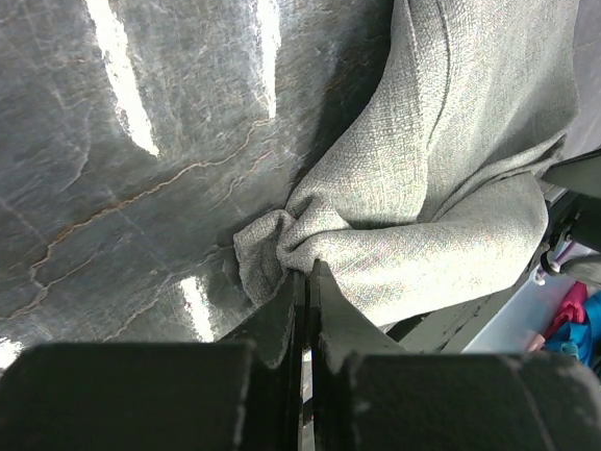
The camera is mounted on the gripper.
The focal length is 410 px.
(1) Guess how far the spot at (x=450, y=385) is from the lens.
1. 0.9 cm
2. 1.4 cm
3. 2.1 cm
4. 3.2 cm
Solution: 4
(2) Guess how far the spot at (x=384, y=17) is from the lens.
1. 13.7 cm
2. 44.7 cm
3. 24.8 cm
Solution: 1
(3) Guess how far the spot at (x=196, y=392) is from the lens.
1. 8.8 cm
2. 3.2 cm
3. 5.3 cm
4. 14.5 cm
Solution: 2
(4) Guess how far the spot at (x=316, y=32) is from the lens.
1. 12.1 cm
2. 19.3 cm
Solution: 1
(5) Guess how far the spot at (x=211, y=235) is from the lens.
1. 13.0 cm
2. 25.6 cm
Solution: 1
